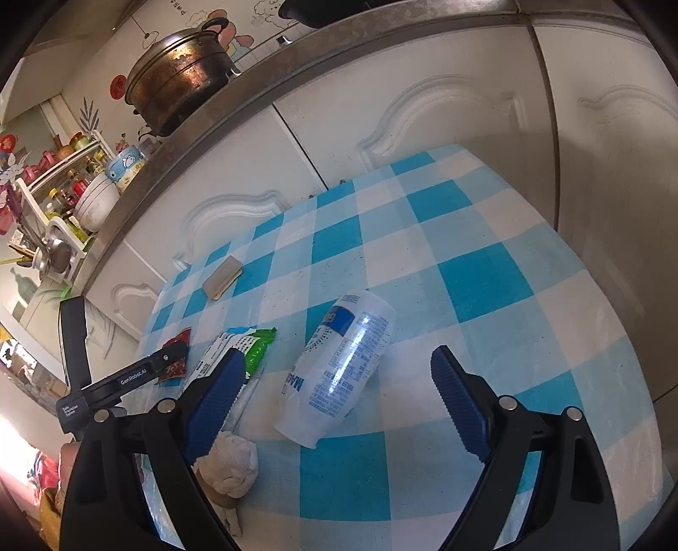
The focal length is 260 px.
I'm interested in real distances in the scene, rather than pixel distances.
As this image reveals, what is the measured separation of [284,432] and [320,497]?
50mm

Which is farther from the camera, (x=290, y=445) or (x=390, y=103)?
(x=390, y=103)

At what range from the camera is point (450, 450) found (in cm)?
10.5

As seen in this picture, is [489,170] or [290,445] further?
[489,170]

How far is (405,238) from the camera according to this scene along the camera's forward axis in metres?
0.224

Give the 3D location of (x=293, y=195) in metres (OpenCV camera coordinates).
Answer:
(-0.073, -0.129, 0.378)

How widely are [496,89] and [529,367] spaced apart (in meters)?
0.371

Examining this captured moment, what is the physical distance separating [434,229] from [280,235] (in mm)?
207

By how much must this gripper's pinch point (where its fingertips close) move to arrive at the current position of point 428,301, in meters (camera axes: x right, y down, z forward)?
(0.059, -0.022, 0.043)

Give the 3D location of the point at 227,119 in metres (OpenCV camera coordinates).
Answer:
(-0.146, -0.209, 0.268)

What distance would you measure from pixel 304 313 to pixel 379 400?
0.344 ft

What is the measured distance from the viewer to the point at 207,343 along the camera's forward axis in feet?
0.852

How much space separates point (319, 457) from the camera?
0.132 metres

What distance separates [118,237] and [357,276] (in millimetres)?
510

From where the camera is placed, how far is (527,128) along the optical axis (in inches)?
11.12

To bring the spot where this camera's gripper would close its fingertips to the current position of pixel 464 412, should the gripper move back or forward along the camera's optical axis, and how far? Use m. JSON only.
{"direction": "back", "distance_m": 0.053}

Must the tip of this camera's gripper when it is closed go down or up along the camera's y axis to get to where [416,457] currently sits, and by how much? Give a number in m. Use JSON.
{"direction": "down", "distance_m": 0.056}

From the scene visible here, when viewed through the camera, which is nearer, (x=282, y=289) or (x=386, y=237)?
(x=386, y=237)

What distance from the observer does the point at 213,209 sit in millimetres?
383

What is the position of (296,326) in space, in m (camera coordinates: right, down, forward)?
(-0.037, 0.038, 0.215)

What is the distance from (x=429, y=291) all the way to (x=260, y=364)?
14.6cm

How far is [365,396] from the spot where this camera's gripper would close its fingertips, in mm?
42

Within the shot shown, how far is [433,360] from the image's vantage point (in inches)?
4.35

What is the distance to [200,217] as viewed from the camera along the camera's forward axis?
1.284ft

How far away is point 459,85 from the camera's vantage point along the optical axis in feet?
0.832

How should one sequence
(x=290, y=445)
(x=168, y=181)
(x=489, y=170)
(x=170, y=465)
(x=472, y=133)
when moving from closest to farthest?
(x=170, y=465)
(x=290, y=445)
(x=489, y=170)
(x=472, y=133)
(x=168, y=181)

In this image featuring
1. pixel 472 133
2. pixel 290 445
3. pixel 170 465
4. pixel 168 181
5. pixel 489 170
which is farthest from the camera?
pixel 168 181
